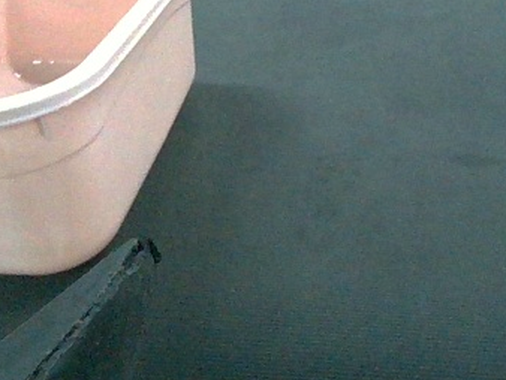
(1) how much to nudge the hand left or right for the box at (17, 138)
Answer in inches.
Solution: Lining my fingers up with the box at (17, 138) takes a sideways move of 6.7 in left.
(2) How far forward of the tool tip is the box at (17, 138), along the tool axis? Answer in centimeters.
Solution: Depth-wise, along the approach, the box at (17, 138) lies in front of the fingers by 17.0 cm.
